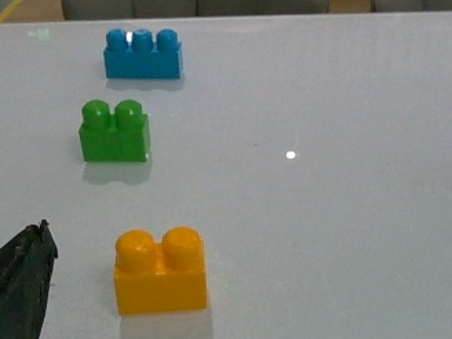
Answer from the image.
If you covered the half of the photo that doesn't show the blue three-stud brick at (141,53), which half would stay visible, right or left?
Answer:
Left
Would `dist(the blue three-stud brick at (141,53)) < dist(the yellow block at (161,270))` evaluate to true, with dist measured from the camera?
Answer:
No
